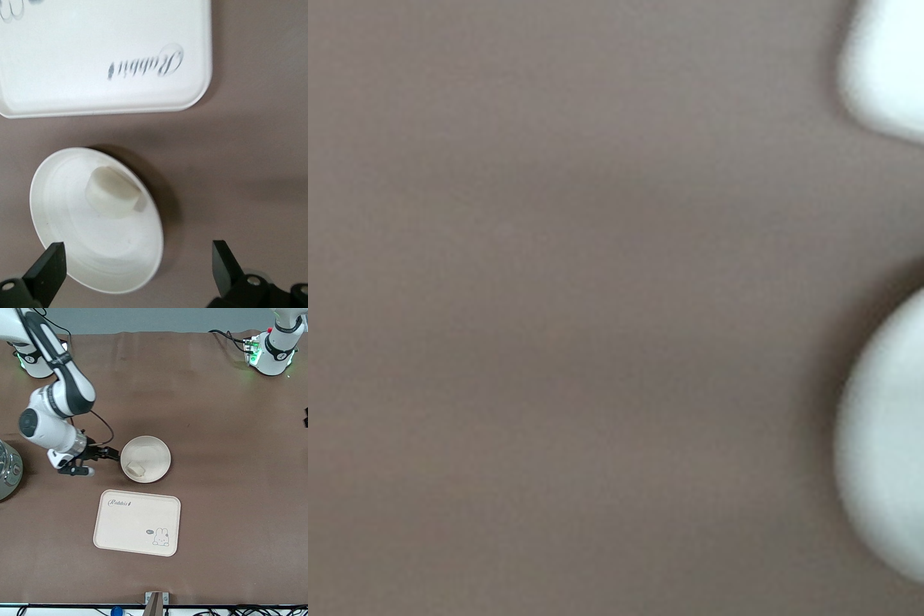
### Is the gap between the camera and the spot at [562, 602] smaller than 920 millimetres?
yes

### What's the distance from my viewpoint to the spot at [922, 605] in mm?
Estimated at 752 millimetres.

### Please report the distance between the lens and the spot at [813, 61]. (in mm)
Close to 645 millimetres.

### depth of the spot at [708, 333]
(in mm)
665 millimetres from the camera.

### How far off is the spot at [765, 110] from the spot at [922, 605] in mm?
roughly 315 millimetres

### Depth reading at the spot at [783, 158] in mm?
Looks like 654 millimetres.

